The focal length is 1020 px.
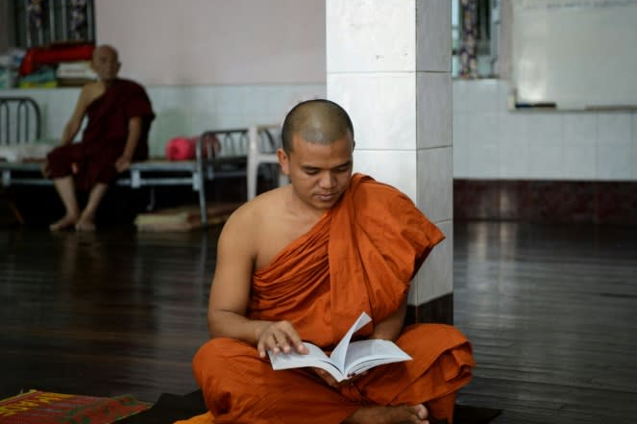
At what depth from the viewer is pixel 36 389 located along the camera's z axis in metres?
3.23

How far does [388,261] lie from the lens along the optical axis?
2707mm

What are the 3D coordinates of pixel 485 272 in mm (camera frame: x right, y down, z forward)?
(888, 321, 5392)

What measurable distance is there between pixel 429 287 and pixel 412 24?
0.87 metres

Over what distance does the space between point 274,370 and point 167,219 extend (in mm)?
5100

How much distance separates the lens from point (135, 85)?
7.83 metres

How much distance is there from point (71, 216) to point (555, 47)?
383cm

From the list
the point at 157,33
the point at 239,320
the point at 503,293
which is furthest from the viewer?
the point at 157,33

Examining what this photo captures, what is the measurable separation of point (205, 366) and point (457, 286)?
8.48 feet

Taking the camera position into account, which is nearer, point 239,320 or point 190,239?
point 239,320

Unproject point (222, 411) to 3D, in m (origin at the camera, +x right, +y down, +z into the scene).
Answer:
(-0.25, 0.52, 2.64)

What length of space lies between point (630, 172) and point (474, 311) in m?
3.39

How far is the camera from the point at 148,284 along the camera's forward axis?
5224 millimetres

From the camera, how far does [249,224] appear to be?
2.72m

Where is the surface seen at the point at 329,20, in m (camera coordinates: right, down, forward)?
(0.03, -0.63, 3.33)

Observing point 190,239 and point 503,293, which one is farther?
point 190,239

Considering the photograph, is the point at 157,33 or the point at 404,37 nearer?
the point at 404,37

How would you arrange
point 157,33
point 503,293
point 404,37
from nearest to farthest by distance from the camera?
point 404,37
point 503,293
point 157,33

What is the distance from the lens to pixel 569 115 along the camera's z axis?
7.46m

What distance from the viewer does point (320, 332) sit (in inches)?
105

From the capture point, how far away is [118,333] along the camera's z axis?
4099mm

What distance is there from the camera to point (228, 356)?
2590 millimetres

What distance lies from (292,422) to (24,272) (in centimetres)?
340
